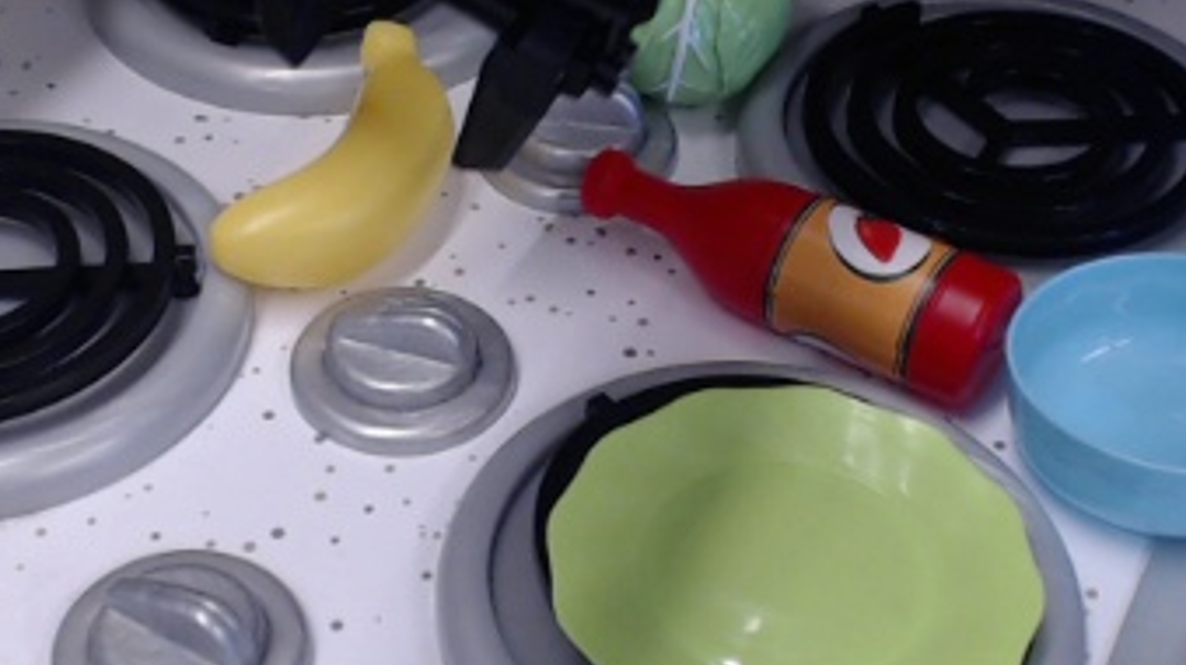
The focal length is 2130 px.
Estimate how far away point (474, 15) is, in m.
0.462
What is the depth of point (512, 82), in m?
0.456
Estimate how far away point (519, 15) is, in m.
0.454
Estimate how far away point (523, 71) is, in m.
0.452
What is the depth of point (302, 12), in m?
0.494
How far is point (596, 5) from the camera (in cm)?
43.7
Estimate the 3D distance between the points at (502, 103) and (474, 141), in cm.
1.9
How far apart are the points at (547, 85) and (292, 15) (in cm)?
7.1
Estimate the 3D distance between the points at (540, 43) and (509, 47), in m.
0.007
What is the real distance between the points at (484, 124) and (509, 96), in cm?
1.4
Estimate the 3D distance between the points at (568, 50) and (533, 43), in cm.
0.8
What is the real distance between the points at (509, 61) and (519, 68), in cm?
0.3
